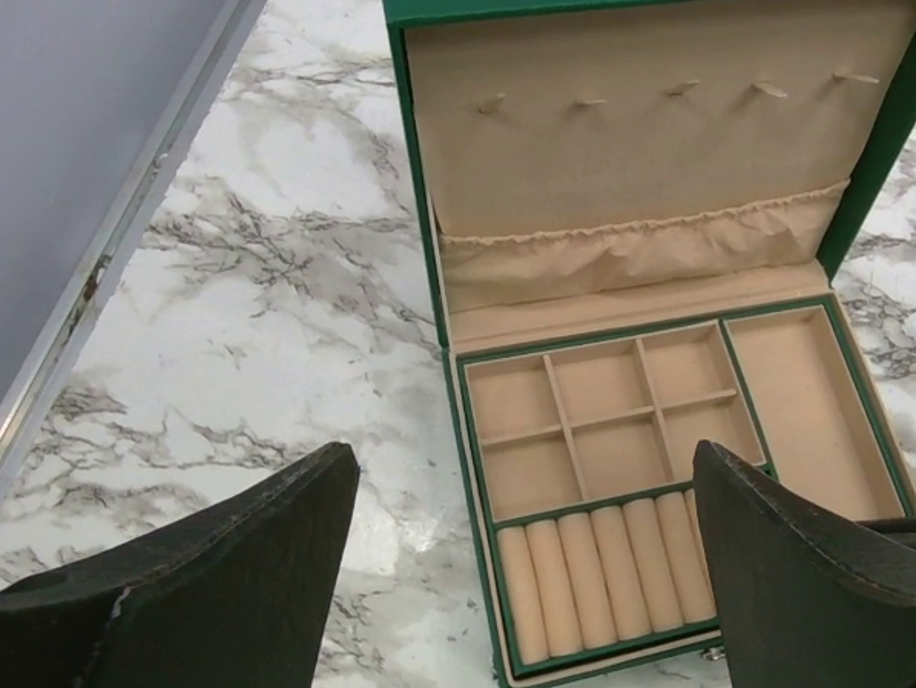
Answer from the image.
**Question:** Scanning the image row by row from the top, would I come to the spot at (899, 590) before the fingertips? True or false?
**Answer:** False.

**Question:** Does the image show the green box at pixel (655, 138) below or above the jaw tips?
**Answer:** Above.

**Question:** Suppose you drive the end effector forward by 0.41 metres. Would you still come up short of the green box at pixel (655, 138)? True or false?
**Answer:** False.

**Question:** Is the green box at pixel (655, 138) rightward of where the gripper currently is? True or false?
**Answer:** True.

